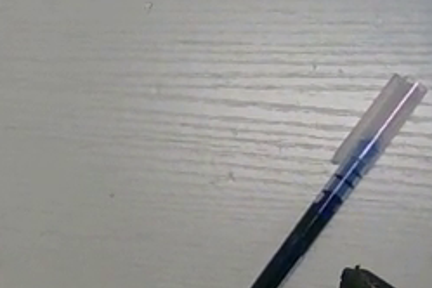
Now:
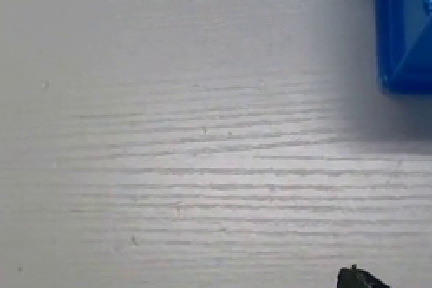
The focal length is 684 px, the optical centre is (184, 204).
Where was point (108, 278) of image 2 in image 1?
[202, 212]
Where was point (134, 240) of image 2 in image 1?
[231, 175]
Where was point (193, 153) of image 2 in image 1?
[300, 89]
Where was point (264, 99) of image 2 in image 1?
[381, 37]
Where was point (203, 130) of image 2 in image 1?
[313, 66]
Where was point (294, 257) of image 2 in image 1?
[397, 207]
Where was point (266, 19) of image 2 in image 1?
out of view
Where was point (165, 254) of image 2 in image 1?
[263, 192]
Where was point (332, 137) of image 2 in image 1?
out of view
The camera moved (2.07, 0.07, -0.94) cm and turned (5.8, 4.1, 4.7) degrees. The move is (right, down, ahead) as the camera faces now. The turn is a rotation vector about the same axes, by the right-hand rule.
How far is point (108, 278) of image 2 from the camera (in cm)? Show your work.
Same point in image 1: (202, 212)
Lens distortion: small
Corrected for the turn = (202, 212) rotated by (-5.8, -4.1, -4.7) degrees = (156, 282)
Parallax in x = 156 − 108 = 48 px
Pixels from centre = 156 − 184 = -28 px
Depth = (focal length × move right − pixels from centre × move ahead) ÷ parallax = (684 × 2.07 − (-28) × (-0.94)) ÷ 48 = (1415.88 − 26.32) ÷ 48 = 1389.56 ÷ 48 = 28.9 cm
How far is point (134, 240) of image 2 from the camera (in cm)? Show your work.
Same point in image 1: (231, 175)
Lens distortion: small
Corrected for the turn = (231, 175) rotated by (-5.8, -4.1, -4.7) degrees = (182, 243)
Parallax in x = 182 − 134 = 48 px
Pixels from centre = 182 − 184 = -2 px
Depth = (focal length × move right − pixels from centre × move ahead) ÷ parallax = (684 × 2.07 − (-2) × (-0.94)) ÷ 48 = (1415.88 − 1.88) ÷ 48 = 1414 ÷ 48 = 29.5 cm
